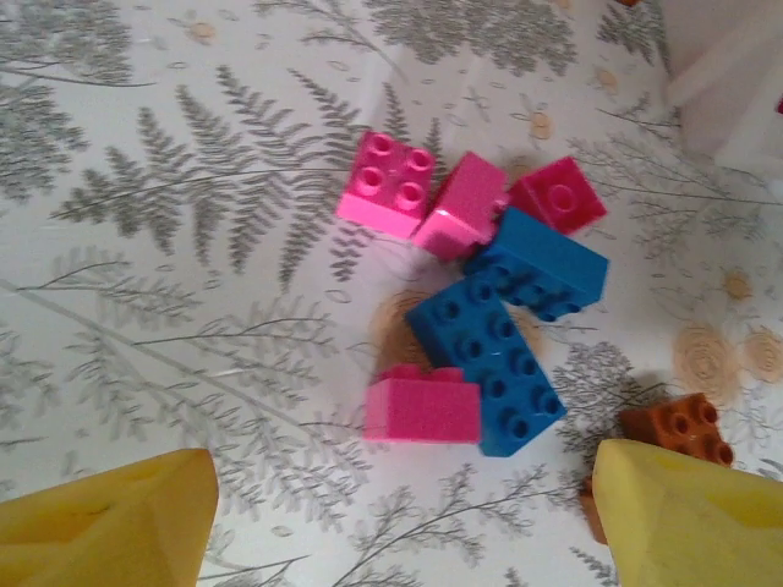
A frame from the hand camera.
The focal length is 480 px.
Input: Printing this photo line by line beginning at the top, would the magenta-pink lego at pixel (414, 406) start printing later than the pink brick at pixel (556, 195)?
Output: yes
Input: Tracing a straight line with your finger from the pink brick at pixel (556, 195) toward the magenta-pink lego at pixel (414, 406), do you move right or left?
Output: left
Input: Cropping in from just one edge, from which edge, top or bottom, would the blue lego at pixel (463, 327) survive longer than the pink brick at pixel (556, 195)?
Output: top
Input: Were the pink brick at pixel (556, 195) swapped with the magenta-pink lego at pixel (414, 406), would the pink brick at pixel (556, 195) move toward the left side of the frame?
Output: yes
